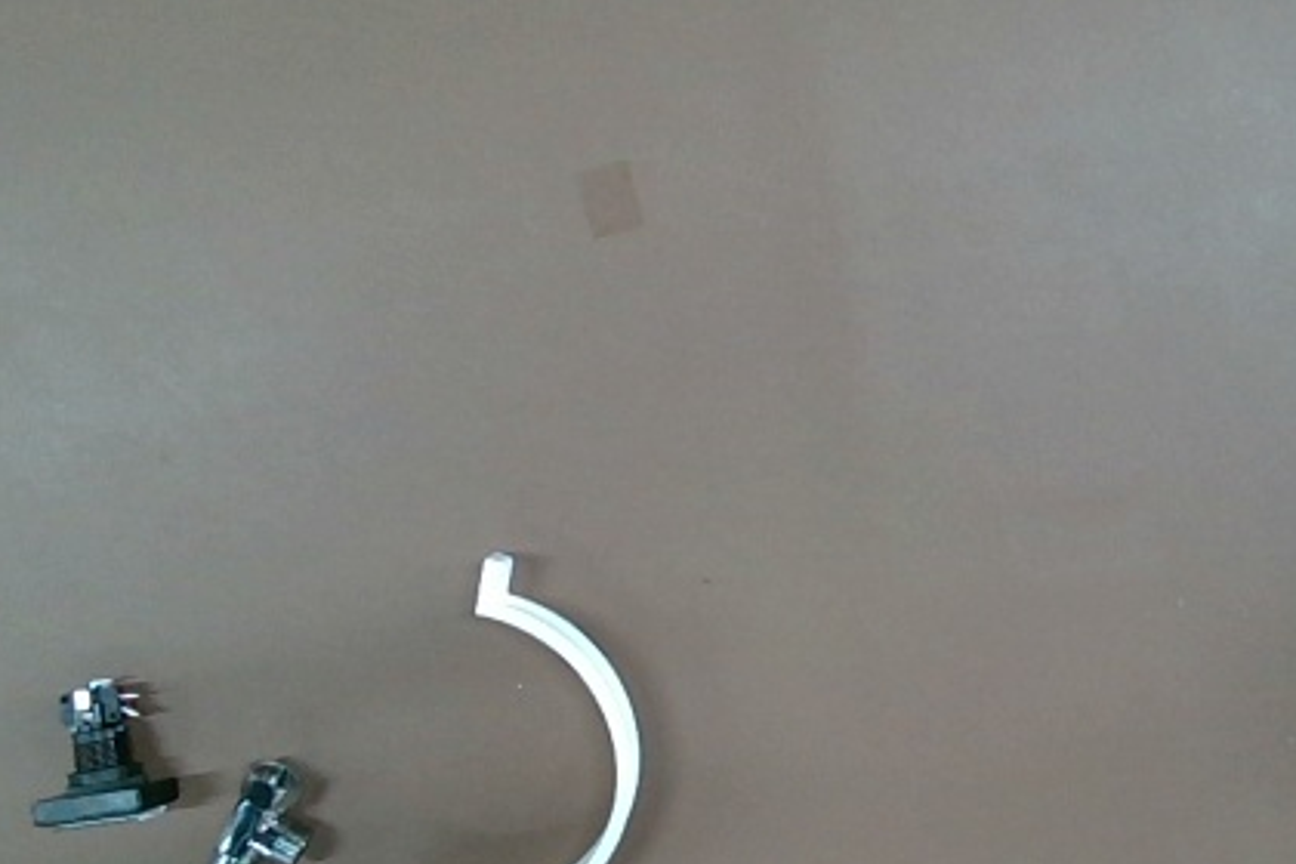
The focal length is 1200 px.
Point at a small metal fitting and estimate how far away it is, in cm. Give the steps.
Location: (257, 834)
Opposite edges: (232, 814), (303, 845)
Span in the image = √((303 − 232)² + (845 − 814)²) = 77 px
Actual span ≈ 3.5 cm
Distance = focal length × actual span ÷ span in the image = 1200 × 3.5 ÷ 77 = 54.5 cm
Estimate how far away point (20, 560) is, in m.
0.545
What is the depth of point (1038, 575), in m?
0.545
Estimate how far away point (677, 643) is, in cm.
55.0
